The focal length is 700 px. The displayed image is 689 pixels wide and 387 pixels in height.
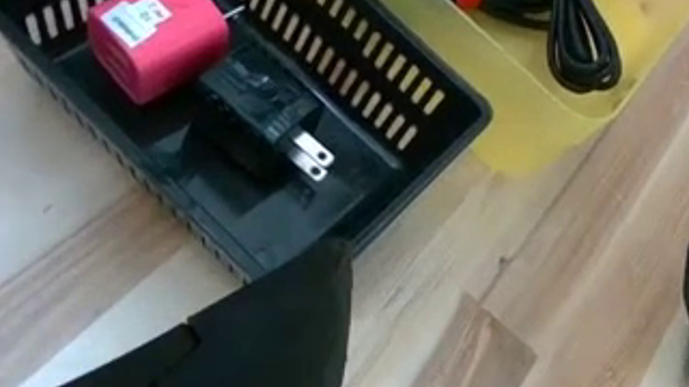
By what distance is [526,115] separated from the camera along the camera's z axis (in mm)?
274

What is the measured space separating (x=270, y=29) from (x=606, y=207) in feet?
0.584

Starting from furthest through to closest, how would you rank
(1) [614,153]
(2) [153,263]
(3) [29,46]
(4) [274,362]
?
(1) [614,153], (2) [153,263], (3) [29,46], (4) [274,362]

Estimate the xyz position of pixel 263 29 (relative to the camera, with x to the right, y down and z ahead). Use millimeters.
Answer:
(-34, -72, 312)

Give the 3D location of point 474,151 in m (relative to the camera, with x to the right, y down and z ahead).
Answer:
(0.060, -0.019, 0.317)

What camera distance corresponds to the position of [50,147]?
0.895ft

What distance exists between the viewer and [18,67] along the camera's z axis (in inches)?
11.12

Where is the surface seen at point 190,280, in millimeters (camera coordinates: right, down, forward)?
(-53, 31, 264)

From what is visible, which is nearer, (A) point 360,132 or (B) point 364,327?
(B) point 364,327

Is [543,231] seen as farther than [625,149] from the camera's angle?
No

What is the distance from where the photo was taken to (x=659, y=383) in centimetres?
29.1

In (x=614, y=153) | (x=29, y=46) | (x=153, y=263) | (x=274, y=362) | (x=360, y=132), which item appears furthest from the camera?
(x=614, y=153)

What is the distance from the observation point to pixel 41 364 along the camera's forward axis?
24.2 cm

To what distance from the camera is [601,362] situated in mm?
290

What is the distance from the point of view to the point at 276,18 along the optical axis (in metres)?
0.304

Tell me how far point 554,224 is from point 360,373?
115mm

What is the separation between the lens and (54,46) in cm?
28.3

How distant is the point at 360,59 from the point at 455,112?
0.155 ft

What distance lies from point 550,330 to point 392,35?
13.9cm

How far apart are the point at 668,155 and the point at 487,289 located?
141 millimetres

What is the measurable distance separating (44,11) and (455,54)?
15.3 cm

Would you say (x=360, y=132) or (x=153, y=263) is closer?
(x=153, y=263)

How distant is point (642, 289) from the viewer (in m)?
0.311
